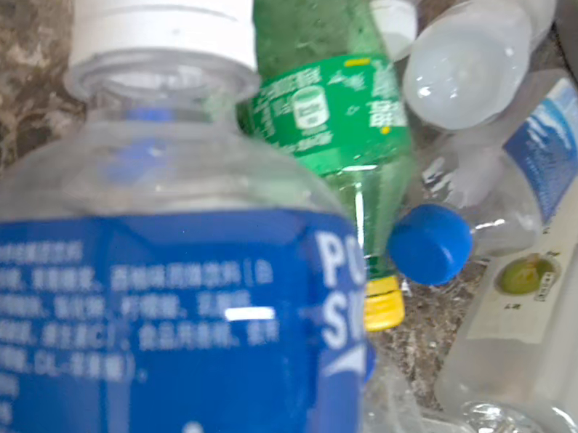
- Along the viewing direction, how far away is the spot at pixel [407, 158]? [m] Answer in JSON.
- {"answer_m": 0.206}
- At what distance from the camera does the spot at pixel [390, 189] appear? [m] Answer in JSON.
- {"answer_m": 0.204}
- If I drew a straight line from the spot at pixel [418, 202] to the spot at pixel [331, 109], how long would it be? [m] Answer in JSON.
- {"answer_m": 0.112}
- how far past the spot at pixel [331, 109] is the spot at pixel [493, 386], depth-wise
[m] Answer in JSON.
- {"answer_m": 0.072}
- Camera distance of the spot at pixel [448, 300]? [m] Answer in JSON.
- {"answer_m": 0.305}
